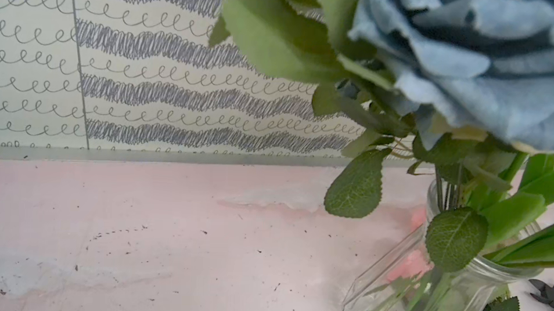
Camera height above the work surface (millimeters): 342
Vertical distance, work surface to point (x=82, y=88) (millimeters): 65
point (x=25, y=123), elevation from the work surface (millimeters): 16
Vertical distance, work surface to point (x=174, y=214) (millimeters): 0
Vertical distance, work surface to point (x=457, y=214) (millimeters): 203
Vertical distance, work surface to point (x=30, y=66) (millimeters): 84
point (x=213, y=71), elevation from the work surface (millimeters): 103
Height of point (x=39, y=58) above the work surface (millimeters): 94
